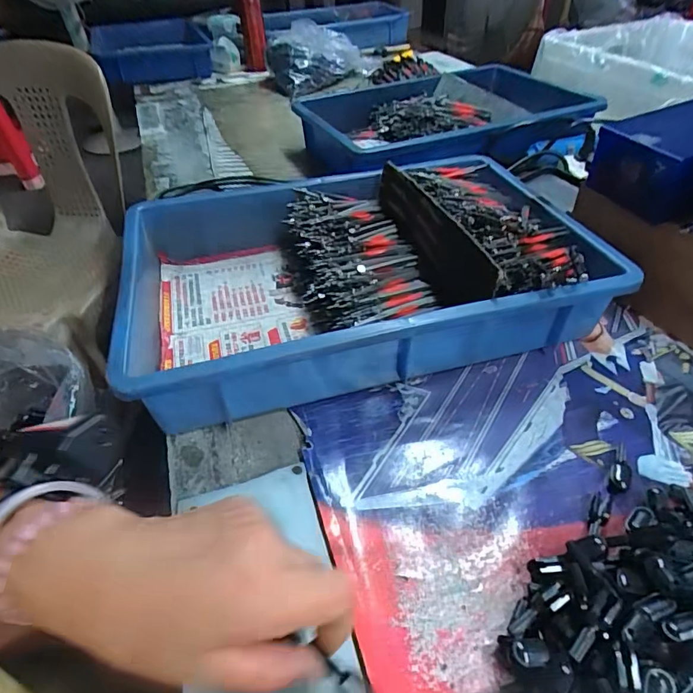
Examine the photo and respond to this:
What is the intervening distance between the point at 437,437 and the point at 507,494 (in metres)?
0.068

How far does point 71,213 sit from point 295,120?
64.5cm

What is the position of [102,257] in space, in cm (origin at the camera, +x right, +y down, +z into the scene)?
(-59.8, -21.8, 114.3)

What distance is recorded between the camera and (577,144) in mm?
703

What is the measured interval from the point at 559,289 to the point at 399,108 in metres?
0.588

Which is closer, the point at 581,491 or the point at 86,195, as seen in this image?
the point at 581,491

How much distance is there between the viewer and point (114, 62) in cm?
132.5

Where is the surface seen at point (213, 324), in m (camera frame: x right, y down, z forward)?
(-0.136, -0.022, 0.478)

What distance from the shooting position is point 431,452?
366 millimetres

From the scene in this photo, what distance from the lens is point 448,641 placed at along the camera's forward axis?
0.269 metres

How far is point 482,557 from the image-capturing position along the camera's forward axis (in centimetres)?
30.3

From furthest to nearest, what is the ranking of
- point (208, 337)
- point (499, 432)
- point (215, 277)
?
point (215, 277)
point (208, 337)
point (499, 432)

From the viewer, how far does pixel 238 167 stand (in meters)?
0.780

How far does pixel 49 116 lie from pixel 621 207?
1187mm

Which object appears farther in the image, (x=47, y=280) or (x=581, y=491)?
(x=47, y=280)

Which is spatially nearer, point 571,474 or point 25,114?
point 571,474

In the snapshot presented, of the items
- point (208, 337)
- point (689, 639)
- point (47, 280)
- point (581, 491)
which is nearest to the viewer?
point (689, 639)

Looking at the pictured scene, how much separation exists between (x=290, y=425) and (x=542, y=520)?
7.86 inches

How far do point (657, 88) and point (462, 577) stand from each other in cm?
92.9

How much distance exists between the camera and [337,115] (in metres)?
0.855

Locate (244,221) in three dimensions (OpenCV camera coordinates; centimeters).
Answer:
(-12.2, -14.9, 55.9)

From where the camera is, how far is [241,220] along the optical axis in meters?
0.560

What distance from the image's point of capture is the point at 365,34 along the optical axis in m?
1.373
